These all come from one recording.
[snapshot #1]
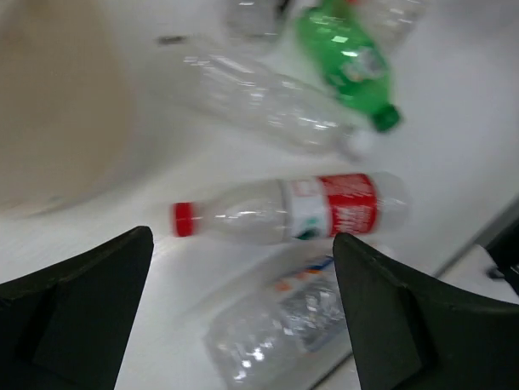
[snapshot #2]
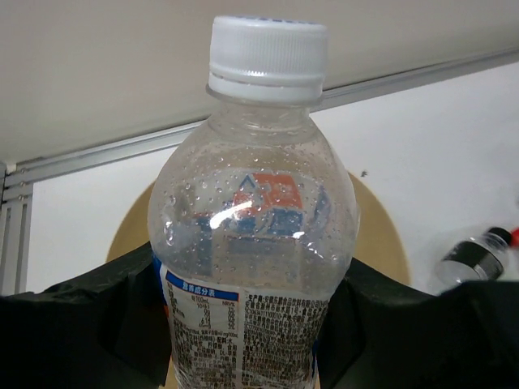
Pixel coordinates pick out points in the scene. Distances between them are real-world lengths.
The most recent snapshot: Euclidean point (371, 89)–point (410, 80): 8 cm
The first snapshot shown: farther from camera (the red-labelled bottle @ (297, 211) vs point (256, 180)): Point (256, 180)
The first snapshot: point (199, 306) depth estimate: 32 cm
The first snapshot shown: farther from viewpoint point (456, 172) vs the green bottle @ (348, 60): Point (456, 172)
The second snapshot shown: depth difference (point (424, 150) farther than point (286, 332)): 45 cm
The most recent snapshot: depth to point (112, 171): 58 cm
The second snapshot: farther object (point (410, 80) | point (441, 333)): Point (410, 80)
